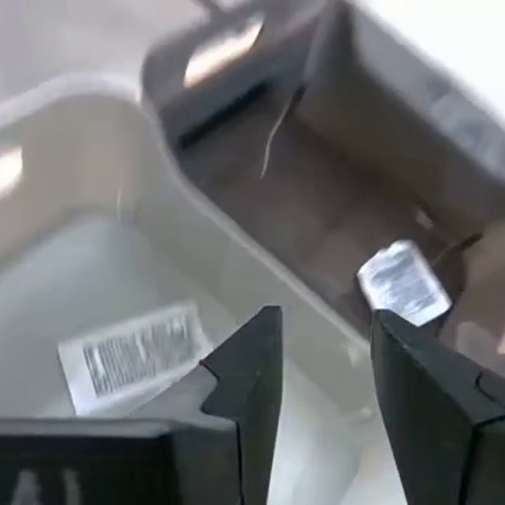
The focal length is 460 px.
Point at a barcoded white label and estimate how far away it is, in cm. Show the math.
Position in the image: (129, 355)
Edge pixels: (67, 383), (206, 337)
Size in the image = √((206 - 67)² + (383 - 337)²) = 146 px
Real size ≈ 5.9 cm
Depth = focal length · real size / size in the image = 460 · 5.9 / 146 = 18.6 cm
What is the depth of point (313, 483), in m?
0.20
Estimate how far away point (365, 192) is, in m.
0.29
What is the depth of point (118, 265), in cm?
21.1
